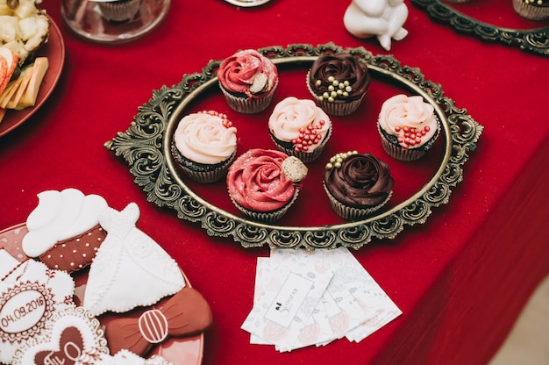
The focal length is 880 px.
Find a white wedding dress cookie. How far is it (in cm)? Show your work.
Pixel: (129, 267)
Endpoints: (129, 203), (129, 310)
Size in the image = 310 - 203 = 107 px
Real size ≈ 9.7 cm
Depth = focal length · real size / size in the image = 880 · 9.7 / 107 = 79.8 cm
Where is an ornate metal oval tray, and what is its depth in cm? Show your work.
Pixel: (253, 232)
Endpoints: (108, 148), (474, 148)
Size in the image = 474 - 108 = 366 px
Real size ≈ 38.6 cm
Depth = focal length · real size / size in the image = 880 · 38.6 / 366 = 92.8 cm
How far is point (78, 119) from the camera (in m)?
1.016
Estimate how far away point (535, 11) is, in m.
1.116
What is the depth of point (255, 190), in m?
0.880
